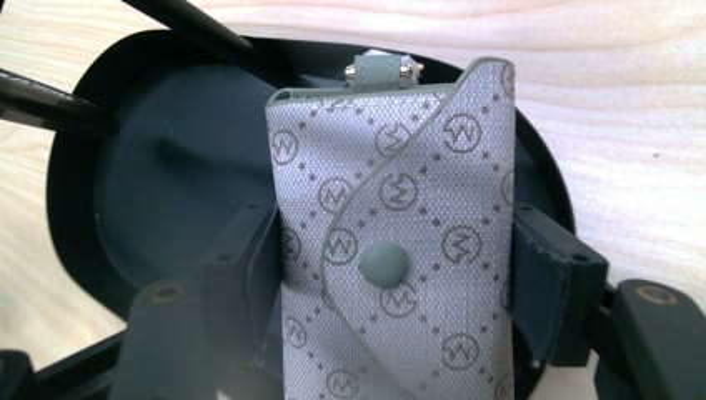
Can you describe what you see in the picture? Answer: A grey patterned pouch with a round snap is between two dark gripper jaws, above a dark oval tray or basket on a light wood-grain surface.
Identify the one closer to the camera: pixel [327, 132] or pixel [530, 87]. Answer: That would be pixel [327, 132].
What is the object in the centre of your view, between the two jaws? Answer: A grey patterned pouch
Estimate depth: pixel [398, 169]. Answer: 7.8 cm.
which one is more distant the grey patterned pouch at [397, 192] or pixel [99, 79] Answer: Pixel [99, 79] is the more distant one.
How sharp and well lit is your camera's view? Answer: Well lit, slightly soft and grainy
